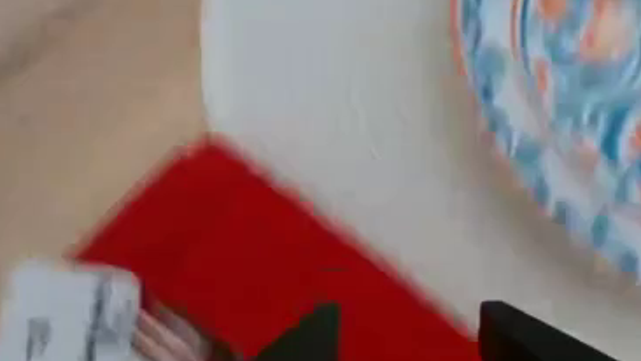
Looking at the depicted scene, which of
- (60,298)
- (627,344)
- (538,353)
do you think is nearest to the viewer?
(538,353)

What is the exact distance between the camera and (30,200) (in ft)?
0.638

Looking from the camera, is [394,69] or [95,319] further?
[394,69]

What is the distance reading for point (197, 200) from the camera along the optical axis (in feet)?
0.622

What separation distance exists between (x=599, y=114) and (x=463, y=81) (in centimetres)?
5.7

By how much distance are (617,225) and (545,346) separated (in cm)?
13.7

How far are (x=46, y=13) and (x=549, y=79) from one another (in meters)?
0.186

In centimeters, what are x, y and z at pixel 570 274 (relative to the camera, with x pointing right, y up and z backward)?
(9.0, -3.4, -19.7)

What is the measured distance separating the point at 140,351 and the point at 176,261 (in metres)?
0.029

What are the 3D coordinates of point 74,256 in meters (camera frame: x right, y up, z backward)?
(-0.080, -0.025, -0.189)

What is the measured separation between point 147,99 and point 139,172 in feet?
0.089

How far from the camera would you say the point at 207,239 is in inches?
7.33

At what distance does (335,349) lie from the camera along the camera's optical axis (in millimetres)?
88

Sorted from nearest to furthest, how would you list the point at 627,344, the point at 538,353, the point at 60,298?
the point at 538,353 → the point at 60,298 → the point at 627,344

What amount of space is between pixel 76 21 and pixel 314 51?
3.38 inches

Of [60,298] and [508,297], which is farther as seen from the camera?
[508,297]

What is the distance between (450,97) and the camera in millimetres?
212

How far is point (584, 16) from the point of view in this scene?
224 millimetres

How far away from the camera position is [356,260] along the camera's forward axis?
0.190 meters

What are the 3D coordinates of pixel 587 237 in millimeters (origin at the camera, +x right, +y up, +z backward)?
(92, -20, -188)

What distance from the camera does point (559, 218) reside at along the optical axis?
18.9cm

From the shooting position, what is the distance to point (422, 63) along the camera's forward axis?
0.707 ft

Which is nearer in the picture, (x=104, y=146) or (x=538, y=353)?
(x=538, y=353)
